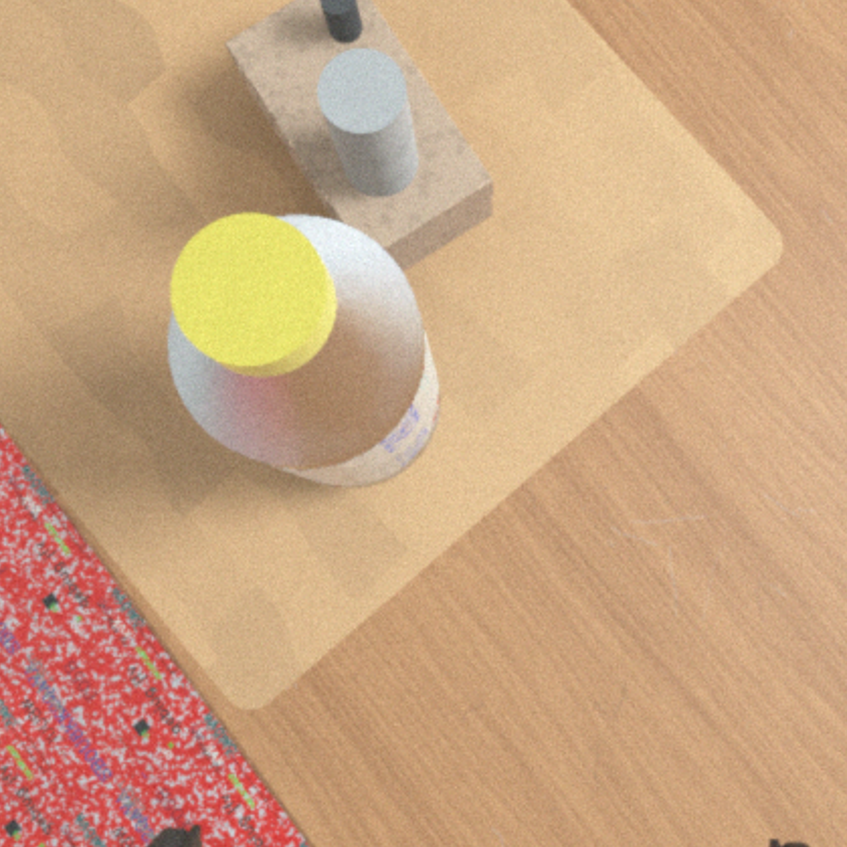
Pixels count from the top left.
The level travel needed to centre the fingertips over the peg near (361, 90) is 16.9 cm.
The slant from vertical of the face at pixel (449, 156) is 90 degrees.
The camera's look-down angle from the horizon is 83 degrees.
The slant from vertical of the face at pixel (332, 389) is 29 degrees.
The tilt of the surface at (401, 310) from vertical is 29 degrees.
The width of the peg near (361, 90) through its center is 2.4 cm.
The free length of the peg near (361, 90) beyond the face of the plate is 5.1 cm.
